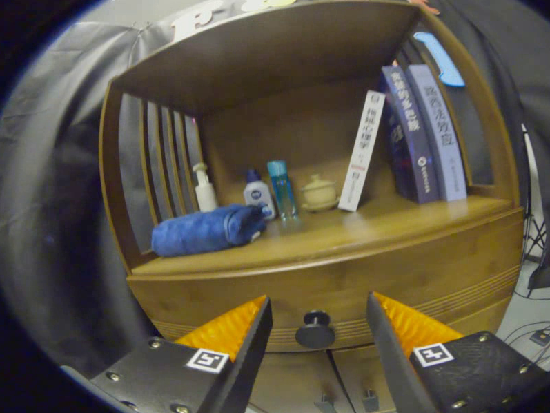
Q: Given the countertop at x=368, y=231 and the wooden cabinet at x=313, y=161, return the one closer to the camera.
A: Closer: the countertop
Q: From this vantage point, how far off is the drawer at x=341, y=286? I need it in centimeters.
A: I'd estimate 20.2 centimeters.
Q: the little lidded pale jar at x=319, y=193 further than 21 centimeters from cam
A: Yes
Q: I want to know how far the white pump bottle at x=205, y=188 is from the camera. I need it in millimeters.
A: Looks like 519 millimeters.
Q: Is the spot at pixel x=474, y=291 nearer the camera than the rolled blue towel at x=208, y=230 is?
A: Yes
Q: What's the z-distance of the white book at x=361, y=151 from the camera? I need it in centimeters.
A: Roughly 35.9 centimeters.
